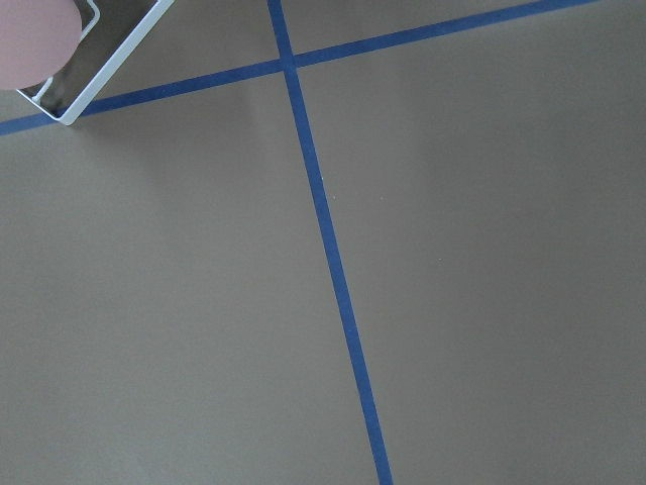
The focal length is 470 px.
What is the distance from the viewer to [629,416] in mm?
361

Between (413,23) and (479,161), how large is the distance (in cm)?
11.7

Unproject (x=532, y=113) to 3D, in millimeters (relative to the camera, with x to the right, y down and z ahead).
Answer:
(161, -101, 361)

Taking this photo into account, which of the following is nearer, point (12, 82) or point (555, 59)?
point (12, 82)

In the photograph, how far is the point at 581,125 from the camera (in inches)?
14.24

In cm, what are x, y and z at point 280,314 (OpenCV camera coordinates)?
(-3.3, 5.3, 35.5)

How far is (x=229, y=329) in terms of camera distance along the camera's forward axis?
354 mm

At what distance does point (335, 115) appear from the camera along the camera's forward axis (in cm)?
35.8

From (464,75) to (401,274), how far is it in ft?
0.525

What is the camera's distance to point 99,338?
0.352 m

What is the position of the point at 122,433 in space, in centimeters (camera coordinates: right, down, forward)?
(-15.1, 14.2, 35.2)

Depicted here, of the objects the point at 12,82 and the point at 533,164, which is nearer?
the point at 12,82

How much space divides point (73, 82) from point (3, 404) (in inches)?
9.71

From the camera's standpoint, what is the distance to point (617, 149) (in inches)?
14.26

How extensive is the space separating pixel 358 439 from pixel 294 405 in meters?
0.055

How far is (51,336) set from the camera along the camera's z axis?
0.351 m

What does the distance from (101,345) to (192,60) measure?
22.5 centimetres

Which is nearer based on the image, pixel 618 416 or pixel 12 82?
pixel 12 82

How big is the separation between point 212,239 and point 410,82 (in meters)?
0.193

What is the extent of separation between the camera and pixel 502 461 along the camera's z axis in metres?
0.359

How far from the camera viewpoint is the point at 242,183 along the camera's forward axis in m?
0.355
